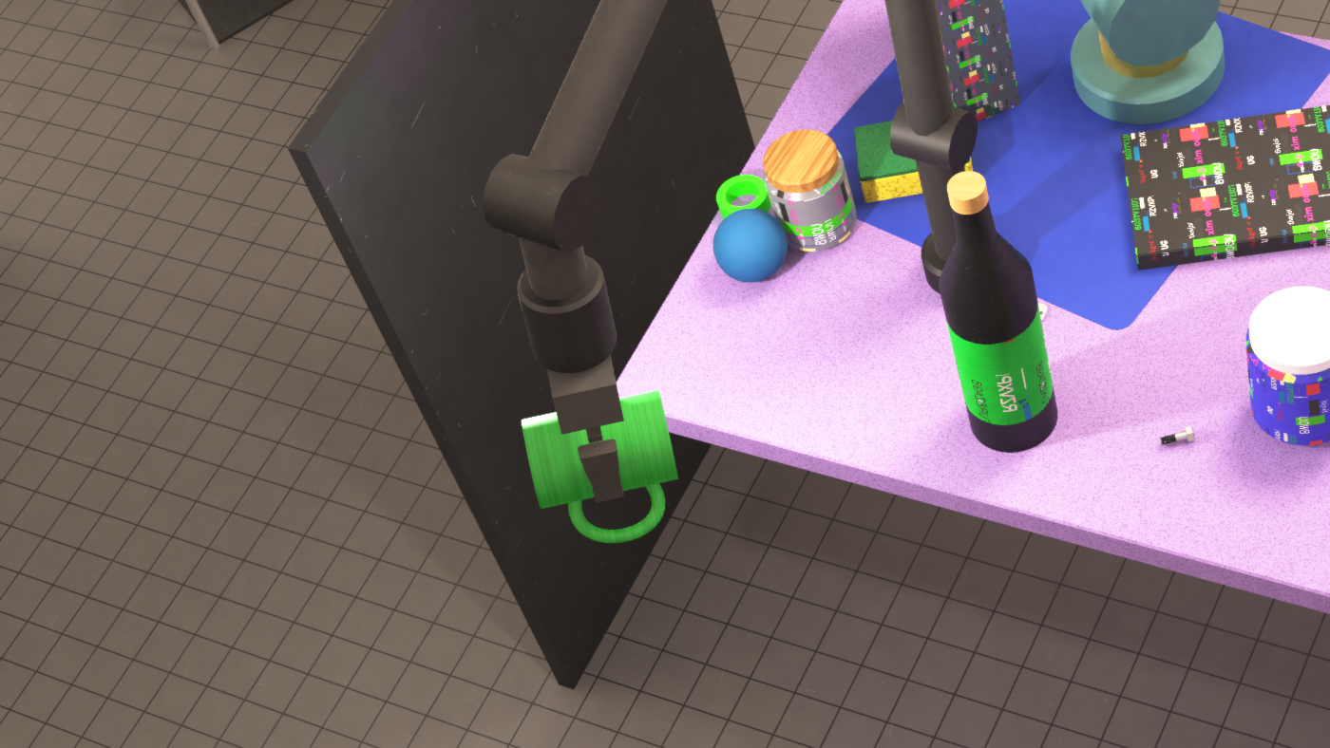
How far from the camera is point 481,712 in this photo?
286.1 cm

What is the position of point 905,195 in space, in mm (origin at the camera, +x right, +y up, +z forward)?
(226, 168, 2351)

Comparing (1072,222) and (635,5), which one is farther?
(1072,222)

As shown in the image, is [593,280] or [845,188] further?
[845,188]

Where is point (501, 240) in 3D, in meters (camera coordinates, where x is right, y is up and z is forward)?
(-0.162, 0.132, 2.483)

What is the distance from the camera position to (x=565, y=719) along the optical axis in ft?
9.281

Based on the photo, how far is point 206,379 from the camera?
3281 mm

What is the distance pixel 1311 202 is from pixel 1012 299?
373mm

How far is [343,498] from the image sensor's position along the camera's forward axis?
3.103 m

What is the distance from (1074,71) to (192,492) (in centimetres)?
134.2

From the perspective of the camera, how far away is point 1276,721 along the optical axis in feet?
8.612

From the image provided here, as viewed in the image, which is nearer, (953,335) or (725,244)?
(953,335)

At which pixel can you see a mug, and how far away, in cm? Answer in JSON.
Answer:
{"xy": [635, 462], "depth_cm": 179.6}

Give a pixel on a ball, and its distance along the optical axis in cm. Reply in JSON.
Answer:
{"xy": [750, 245], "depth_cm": 228.1}

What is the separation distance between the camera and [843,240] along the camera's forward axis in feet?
7.647

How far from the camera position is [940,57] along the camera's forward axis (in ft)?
6.765

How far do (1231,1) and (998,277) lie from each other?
1429mm

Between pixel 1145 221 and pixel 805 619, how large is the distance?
77.4 centimetres

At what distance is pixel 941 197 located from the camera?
2.177 m
